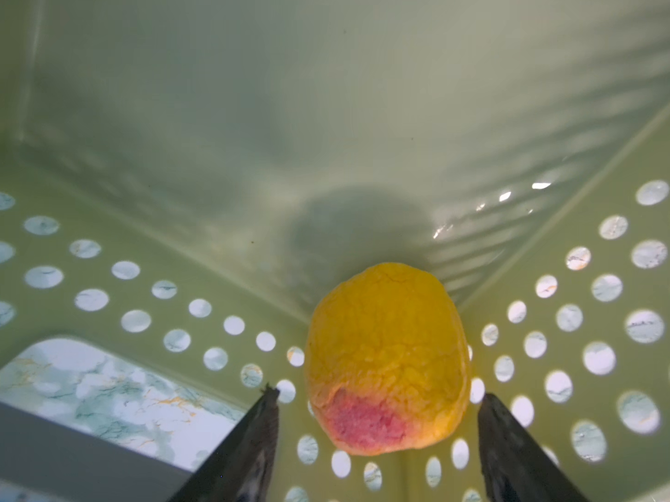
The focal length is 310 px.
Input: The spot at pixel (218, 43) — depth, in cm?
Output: 10.4 centimeters.
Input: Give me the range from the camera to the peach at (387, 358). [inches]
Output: 4.2 inches.
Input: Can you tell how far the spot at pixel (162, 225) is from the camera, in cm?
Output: 14.4 centimeters.
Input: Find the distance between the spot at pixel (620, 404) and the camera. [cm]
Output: 8.0 centimeters.
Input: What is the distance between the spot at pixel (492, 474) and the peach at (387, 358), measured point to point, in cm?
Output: 4.1 centimeters.
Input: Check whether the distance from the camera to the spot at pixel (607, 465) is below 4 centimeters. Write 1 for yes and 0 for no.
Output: 0
